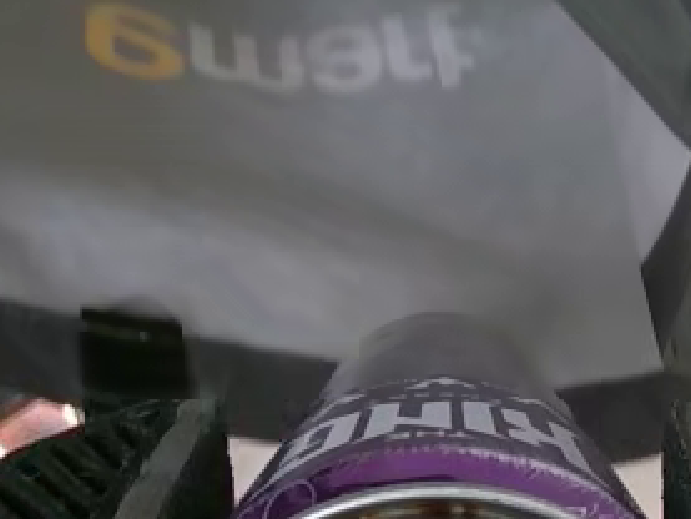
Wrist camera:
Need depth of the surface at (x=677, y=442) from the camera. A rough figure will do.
10 cm
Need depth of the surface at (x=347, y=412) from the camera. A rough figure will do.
11 cm
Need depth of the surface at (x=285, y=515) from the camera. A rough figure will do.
9 cm
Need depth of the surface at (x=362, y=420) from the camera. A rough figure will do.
11 cm
